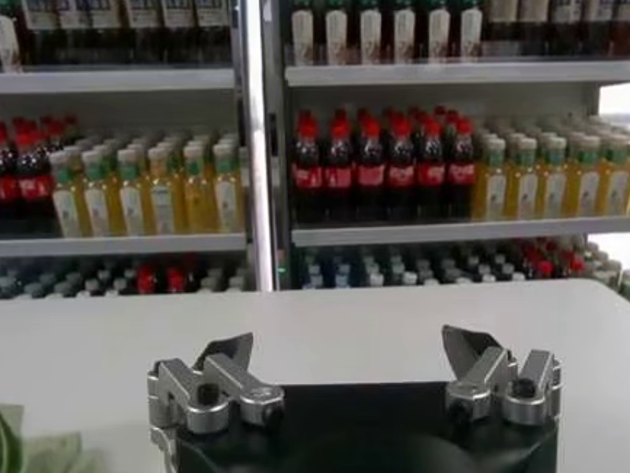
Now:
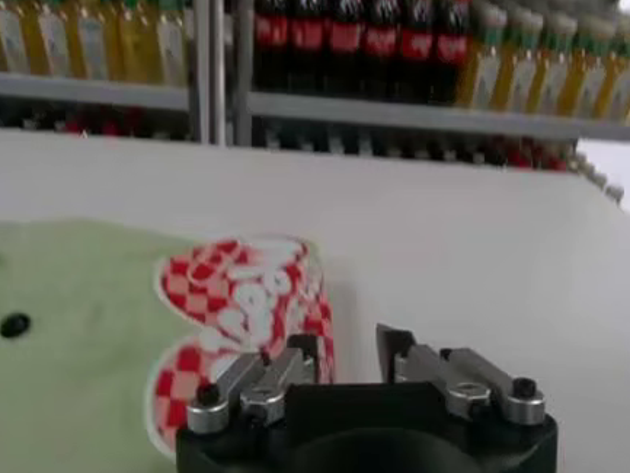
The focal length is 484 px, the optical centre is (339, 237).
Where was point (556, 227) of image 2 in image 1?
[579, 328]
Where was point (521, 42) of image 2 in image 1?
[520, 160]
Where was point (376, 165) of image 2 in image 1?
[422, 290]
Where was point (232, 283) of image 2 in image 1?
hidden
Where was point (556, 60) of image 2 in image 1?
[554, 171]
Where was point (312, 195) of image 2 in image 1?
[379, 324]
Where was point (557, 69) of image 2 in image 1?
[556, 178]
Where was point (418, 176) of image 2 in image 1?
[458, 296]
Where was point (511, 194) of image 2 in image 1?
[537, 302]
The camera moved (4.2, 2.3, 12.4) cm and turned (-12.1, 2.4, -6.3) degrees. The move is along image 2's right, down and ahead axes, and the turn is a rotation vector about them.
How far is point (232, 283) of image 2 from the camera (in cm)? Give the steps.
Match in image 1: hidden, so can't triangulate
Depth by eye ≈ 26.5 cm
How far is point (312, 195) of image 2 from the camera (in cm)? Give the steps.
Match in image 1: (379, 324)
Lens distortion: small
Without the rotation = (379, 324) rotated by (12.1, -2.4, 6.3) degrees = (354, 224)
Parallax in x = 354 − 312 = 42 px
Pixels from centre = 354 − 339 = 15 px
Depth = (focal length × move right − pixels from centre × move ahead) / parallax = (484 × 4.2 − 15 × 12.4) / 42 = (2032.8 − 186) / 42 = 1846.8 / 42 = 44.0 cm
